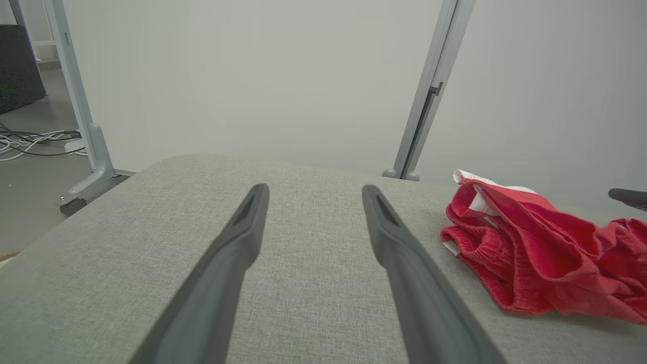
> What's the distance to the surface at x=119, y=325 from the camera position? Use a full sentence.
Looking through the camera, the surface at x=119, y=325 is about 18.1 centimeters away.
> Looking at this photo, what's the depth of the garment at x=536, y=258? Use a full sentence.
The estimated depth of the garment at x=536, y=258 from the camera is 19.4 centimeters.
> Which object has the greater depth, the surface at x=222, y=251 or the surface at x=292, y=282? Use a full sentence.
Between the surface at x=222, y=251 and the surface at x=292, y=282, the object deeper in the scene is the surface at x=292, y=282.
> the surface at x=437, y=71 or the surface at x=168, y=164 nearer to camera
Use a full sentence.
In the comparison between the surface at x=437, y=71 and the surface at x=168, y=164, the closer to the camera is the surface at x=168, y=164.
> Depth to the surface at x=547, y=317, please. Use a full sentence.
By my estimate, the surface at x=547, y=317 is 21.9 centimeters from the camera.
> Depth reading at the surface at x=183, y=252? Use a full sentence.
In this image, the depth of the surface at x=183, y=252 is roughly 24.9 centimeters.
